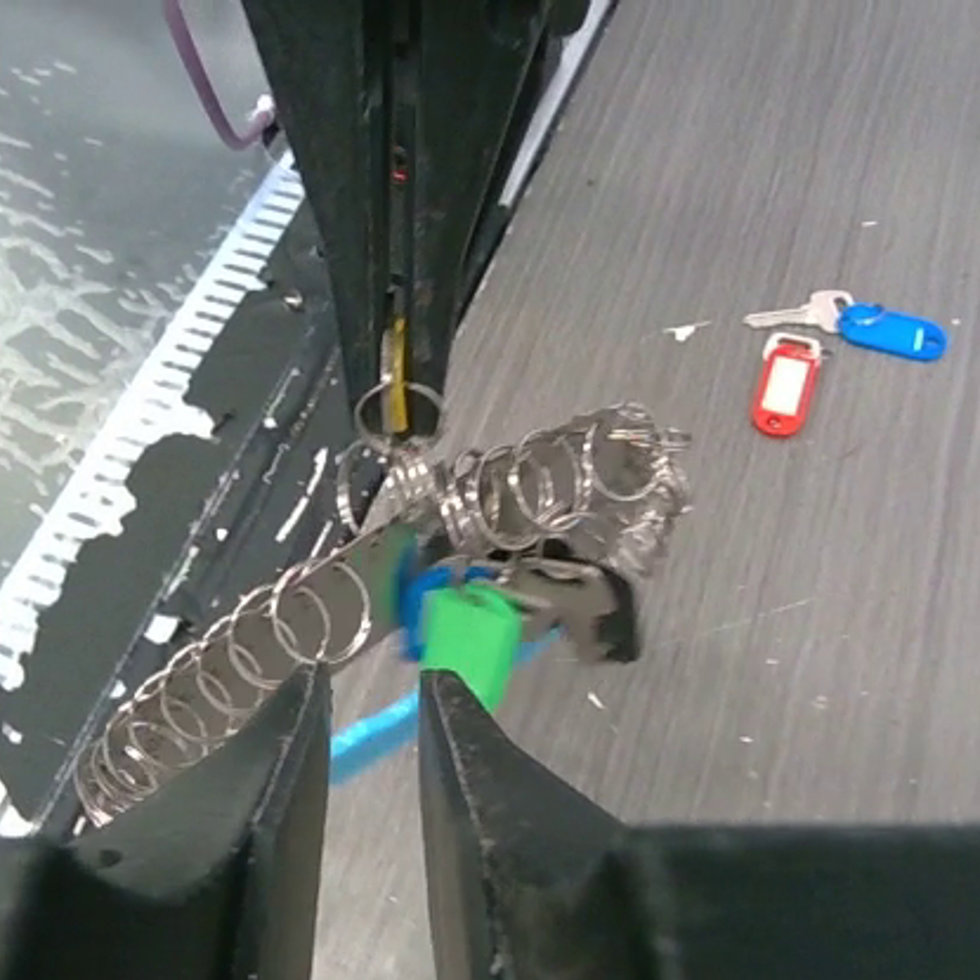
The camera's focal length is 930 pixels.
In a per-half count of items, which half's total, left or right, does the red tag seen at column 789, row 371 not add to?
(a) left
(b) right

(a)

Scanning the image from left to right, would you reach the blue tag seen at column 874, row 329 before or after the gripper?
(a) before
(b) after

(b)

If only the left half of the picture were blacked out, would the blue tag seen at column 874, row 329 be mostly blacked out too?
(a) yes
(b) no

(b)

